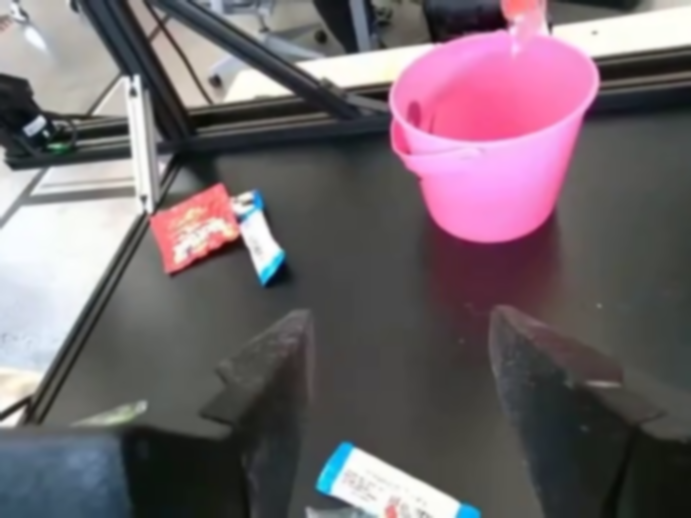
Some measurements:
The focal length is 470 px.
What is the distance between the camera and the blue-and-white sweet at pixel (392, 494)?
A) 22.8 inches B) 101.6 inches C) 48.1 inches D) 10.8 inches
D
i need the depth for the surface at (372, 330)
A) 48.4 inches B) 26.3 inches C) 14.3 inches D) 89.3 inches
C
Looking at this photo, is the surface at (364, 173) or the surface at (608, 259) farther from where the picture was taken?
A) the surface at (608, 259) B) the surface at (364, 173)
B
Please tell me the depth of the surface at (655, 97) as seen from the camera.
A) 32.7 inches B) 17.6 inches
B
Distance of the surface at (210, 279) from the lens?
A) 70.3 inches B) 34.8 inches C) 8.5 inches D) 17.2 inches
D
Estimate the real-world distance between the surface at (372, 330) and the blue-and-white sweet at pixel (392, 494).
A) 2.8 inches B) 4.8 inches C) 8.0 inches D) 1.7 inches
B
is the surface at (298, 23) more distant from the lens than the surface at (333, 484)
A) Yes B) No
A
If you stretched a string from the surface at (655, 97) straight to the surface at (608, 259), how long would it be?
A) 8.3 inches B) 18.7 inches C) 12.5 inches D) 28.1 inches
A
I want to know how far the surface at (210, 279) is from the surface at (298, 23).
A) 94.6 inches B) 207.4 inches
A
